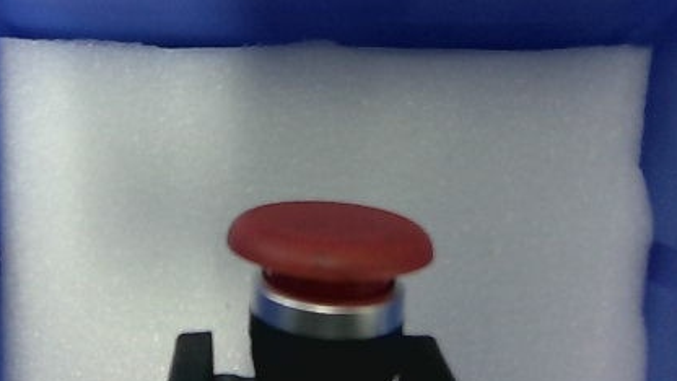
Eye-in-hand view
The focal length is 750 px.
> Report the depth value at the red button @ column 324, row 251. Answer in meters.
About 0.127 meters.
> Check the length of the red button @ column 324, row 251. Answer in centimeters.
About 3.5 centimeters.
